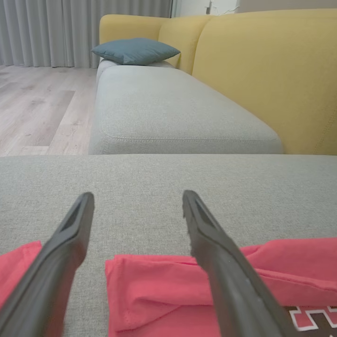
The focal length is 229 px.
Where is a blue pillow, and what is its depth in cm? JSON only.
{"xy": [135, 50], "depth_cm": 152.7}
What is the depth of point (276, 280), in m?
0.18
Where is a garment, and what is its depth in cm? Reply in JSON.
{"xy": [165, 290], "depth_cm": 18.7}
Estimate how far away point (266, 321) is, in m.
0.05
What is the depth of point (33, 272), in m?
0.07
